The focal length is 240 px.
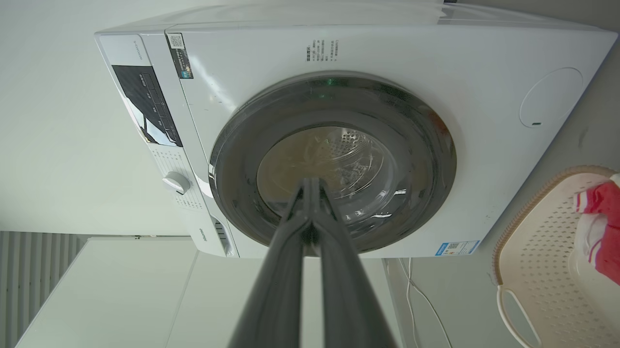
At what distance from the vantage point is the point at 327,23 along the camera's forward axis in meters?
0.341

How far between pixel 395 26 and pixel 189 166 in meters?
0.448

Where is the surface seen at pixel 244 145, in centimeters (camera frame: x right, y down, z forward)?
(-10.8, -4.6, 41.2)

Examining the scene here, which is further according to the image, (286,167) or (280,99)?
(286,167)

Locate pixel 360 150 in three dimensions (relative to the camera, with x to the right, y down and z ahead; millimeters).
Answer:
(118, -48, 529)

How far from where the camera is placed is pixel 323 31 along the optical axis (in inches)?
13.30

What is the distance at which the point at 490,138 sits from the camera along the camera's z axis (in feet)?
1.493

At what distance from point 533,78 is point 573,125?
164 millimetres

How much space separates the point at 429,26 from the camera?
338 mm

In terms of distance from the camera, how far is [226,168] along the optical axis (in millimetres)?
439

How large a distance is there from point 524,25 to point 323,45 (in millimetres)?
306

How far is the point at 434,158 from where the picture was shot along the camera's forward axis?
43.6cm

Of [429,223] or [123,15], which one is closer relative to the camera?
[429,223]

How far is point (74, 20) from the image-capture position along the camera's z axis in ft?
2.516

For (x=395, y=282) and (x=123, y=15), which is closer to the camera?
(x=123, y=15)

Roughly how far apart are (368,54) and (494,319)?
80.0cm

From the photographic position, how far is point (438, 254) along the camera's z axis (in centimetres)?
69.5

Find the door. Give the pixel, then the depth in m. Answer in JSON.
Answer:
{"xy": [233, 159], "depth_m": 0.431}
